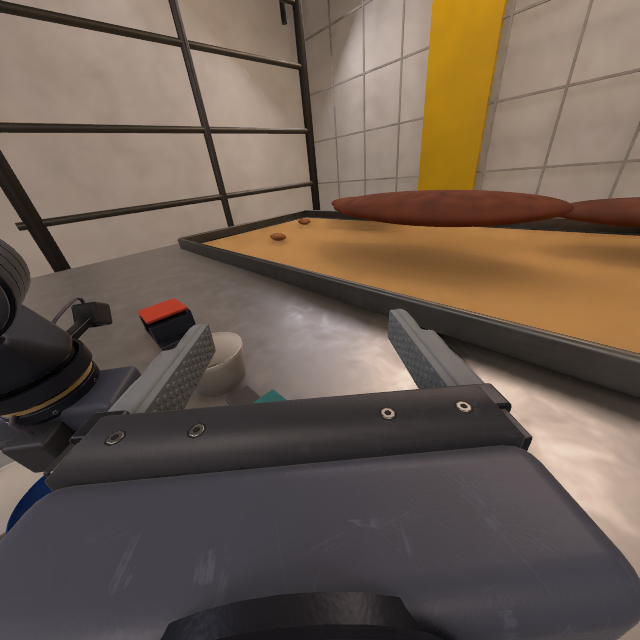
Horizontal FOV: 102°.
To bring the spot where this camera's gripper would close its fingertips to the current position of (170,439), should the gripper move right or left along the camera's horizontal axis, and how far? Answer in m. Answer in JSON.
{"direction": "left", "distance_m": 0.026}

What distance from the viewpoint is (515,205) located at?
571 millimetres

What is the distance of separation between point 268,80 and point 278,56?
28.0 centimetres

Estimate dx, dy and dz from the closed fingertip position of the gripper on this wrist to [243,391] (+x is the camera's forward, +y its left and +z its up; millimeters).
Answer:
(209, 98, -96)

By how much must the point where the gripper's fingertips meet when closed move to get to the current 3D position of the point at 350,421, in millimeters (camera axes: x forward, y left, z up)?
(-96, -20, -20)

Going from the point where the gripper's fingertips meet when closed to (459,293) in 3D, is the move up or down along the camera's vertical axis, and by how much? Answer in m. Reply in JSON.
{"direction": "up", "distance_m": 0.063}

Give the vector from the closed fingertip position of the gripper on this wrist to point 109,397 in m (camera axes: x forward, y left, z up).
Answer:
(0.045, 0.158, -0.056)

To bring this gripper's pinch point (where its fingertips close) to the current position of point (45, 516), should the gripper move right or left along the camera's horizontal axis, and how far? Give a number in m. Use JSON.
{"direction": "left", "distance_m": 0.041}

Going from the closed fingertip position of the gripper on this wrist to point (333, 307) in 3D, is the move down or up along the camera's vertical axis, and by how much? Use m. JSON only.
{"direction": "up", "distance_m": 0.035}

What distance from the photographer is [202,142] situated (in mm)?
2529

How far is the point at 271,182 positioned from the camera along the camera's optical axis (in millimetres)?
3155

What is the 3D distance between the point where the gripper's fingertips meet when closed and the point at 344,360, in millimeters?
274

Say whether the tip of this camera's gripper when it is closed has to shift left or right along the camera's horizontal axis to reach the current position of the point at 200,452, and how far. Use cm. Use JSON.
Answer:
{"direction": "left", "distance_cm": 1.7}

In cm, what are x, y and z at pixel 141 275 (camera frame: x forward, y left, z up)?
(97.7, 67.4, 16.8)

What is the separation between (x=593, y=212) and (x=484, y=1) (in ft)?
7.26

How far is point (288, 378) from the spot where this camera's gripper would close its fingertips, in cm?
25.5

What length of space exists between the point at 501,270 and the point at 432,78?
240.4cm

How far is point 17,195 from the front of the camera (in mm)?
1132

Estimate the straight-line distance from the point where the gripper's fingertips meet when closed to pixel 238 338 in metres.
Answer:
0.28

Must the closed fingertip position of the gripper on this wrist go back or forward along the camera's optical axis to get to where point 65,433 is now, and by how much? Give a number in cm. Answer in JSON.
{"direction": "forward", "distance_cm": 4.2}
